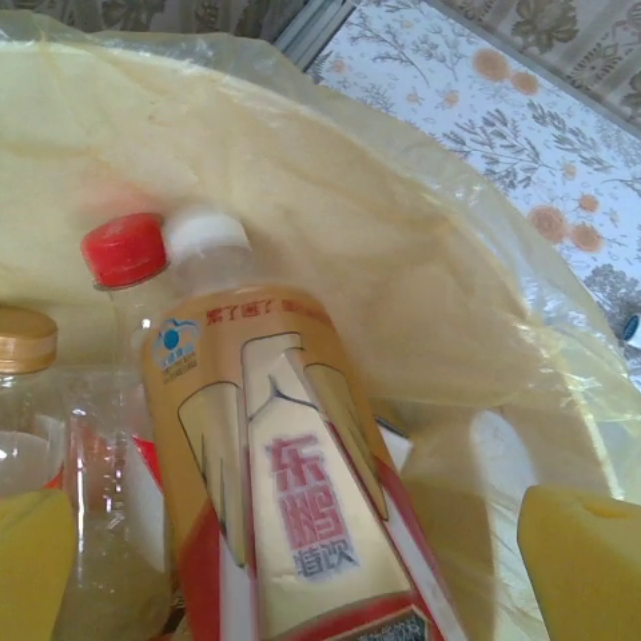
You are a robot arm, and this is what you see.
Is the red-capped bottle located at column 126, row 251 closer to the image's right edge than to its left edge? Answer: No.
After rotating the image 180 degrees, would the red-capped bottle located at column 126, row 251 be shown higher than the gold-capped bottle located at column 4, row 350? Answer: No.
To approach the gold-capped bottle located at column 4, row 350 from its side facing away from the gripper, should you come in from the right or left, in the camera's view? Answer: Left.
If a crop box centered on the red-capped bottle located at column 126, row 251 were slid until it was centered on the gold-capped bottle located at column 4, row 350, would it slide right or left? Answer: Left.
